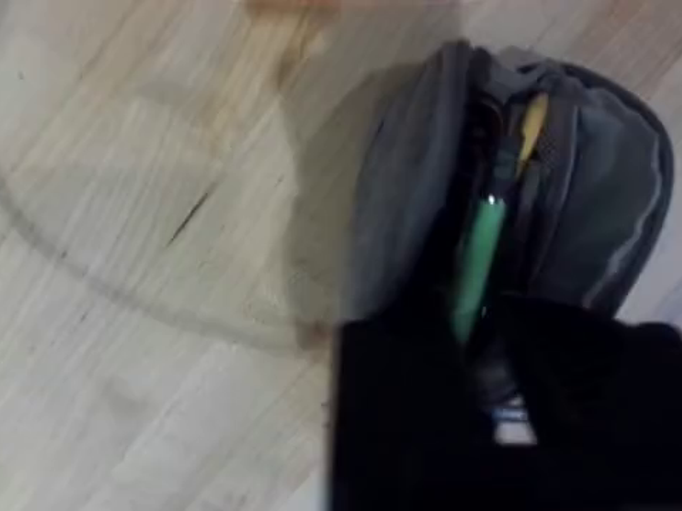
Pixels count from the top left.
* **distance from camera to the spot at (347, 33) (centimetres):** 21.9
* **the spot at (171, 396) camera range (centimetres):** 26.5
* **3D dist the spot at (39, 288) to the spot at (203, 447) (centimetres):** 11.6
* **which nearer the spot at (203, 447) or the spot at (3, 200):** spot at (3, 200)
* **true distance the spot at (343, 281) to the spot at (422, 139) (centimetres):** 9.0
